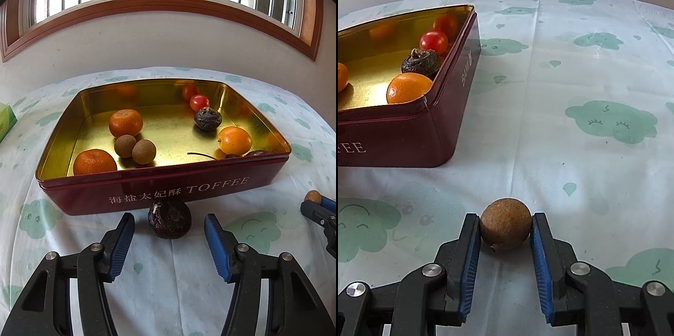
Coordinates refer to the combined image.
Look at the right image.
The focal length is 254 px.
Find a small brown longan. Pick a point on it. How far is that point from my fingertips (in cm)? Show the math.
Where the fingertips would meet: at (508, 227), depth ≈ 12.9 cm
Small brown longan: at (504, 224), depth ≈ 10.8 cm
Ahead = object depth − fingertip depth = 10.8 − 12.9 = -2.1 cm
Right of the fingertips ≈ -0.2 cm
Down from the fingertips ≈ -0.7 cm
Distance = √(ahead² + right² + down²) = √((-2.1)² + (-0.2)² + (-0.7)²) = 2.2 cm
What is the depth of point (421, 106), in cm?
12.6
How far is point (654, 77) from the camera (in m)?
0.216
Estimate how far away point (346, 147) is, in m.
0.147
